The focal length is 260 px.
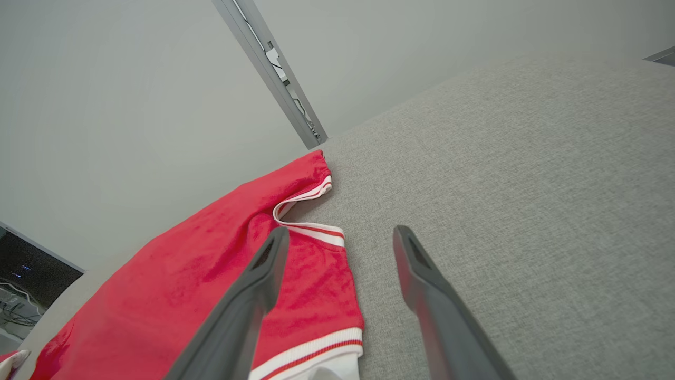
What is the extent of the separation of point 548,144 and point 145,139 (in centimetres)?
79.8

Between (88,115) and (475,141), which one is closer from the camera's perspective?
(475,141)

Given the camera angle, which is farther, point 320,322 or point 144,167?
point 144,167

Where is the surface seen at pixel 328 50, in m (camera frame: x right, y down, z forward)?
(-0.021, -0.356, 0.569)

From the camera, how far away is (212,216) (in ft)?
1.010

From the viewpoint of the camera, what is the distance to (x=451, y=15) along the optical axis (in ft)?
1.765

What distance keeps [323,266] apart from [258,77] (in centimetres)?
54.6

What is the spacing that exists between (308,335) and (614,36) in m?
0.920

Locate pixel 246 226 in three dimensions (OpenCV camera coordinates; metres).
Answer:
(-0.090, 0.015, 0.256)

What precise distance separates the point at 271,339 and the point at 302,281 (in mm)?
45

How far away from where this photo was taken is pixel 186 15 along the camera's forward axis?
19.69 inches

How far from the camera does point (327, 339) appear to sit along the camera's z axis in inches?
6.31

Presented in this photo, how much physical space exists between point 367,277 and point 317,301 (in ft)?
0.130

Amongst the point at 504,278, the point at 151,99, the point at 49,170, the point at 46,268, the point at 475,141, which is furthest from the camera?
the point at 46,268

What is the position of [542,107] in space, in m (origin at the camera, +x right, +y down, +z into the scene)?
(0.190, -0.096, 0.235)

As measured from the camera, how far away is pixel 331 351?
15.3 cm

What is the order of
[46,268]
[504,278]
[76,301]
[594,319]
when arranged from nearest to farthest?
[594,319] < [504,278] < [76,301] < [46,268]

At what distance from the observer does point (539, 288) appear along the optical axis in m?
0.139

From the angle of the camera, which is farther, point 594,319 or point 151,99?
point 151,99

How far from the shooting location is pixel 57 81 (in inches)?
21.14

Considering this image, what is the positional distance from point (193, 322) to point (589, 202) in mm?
312

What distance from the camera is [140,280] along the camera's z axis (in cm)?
27.7

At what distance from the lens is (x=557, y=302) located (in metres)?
0.131
